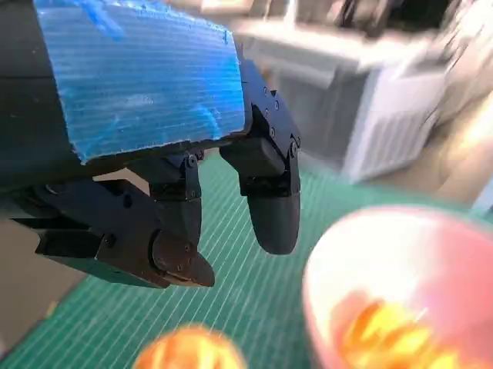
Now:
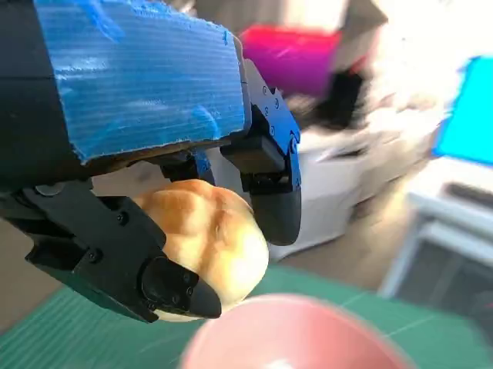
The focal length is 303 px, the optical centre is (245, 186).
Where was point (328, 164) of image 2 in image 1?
[404, 80]
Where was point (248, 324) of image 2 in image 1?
[358, 240]
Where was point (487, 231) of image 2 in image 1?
out of view
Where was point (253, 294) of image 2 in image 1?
[347, 214]
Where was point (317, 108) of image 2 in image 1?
[393, 11]
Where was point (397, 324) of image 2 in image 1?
out of view
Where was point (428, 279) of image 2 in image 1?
out of view
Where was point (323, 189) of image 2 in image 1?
[399, 108]
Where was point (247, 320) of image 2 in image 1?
[358, 237]
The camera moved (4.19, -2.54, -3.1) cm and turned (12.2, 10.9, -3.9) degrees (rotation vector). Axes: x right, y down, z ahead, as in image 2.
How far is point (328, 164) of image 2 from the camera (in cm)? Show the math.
Match in image 1: (404, 80)
Lens distortion: small
Corrected for the turn = (404, 80) rotated by (-12.2, -10.9, 3.9) degrees = (335, 161)
Parallax in x = 335 − 328 = 7 px, too small to triangulate
Depth ≈ 160.9 cm
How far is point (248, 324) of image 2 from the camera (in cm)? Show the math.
Match in image 1: (358, 240)
Lens distortion: small
Corrected for the turn = (358, 240) rotated by (-12.2, -10.9, 3.9) degrees = (295, 312)
Parallax in x = 295 − 248 = 47 px
Pixels from centre = 295 − 245 = 50 px
Depth = (focal length × move right − pixels from centre × move ahead) / parallax = (303 × 4.19 − 50 × (-3.1)) / 47 = (1269.57 − (-155)) / 47 = 1424.57 / 47 = 30.3 cm
